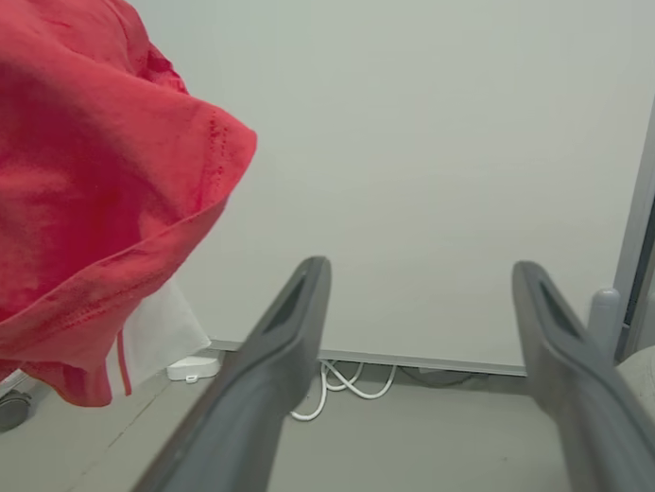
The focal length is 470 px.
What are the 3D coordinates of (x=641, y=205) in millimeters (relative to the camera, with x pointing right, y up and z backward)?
(439, 58, -580)

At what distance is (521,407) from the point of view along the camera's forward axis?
29.91 inches

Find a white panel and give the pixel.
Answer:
(155, 337)

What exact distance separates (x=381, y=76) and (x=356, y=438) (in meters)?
0.555

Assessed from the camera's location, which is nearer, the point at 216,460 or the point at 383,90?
the point at 216,460

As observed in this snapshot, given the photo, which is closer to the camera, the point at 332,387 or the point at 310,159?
the point at 310,159

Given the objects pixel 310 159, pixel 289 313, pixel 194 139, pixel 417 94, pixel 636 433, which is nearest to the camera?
pixel 636 433

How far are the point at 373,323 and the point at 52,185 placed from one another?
662mm

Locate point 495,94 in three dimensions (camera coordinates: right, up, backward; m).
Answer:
(0.218, 0.201, -0.579)

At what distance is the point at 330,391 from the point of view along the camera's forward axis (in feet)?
2.806

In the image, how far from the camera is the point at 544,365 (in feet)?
0.249

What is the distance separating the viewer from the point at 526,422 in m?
0.730

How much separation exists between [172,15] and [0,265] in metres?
0.601

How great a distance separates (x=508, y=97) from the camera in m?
0.576

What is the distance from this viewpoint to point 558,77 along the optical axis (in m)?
0.548

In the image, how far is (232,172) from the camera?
0.166 m

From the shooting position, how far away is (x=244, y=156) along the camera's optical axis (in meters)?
0.166

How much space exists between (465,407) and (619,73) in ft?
1.901
